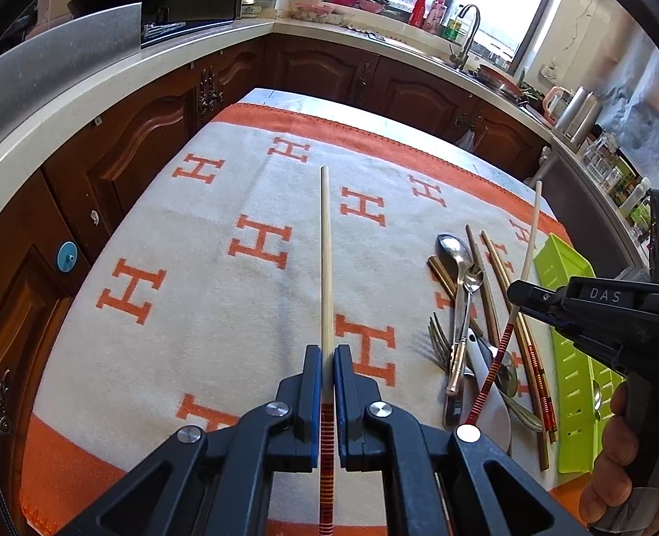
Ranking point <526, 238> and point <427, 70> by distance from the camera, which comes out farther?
point <427, 70>
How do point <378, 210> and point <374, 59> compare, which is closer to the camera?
point <378, 210>
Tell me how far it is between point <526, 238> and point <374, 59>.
72.8 centimeters
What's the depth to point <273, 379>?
16.0 centimeters
